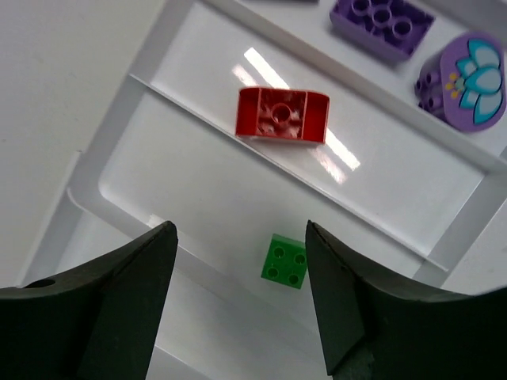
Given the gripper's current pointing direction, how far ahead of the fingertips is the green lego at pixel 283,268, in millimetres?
21 millimetres

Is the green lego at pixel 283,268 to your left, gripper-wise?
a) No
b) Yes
a

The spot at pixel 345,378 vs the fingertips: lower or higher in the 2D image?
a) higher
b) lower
b

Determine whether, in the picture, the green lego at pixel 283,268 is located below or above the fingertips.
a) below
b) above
a

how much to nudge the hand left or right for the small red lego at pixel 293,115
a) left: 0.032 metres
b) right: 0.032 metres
b

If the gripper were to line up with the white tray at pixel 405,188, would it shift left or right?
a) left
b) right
b

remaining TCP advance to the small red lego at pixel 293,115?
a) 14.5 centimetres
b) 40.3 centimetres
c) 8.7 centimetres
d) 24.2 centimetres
c

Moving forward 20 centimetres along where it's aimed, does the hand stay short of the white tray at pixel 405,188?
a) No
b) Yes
a

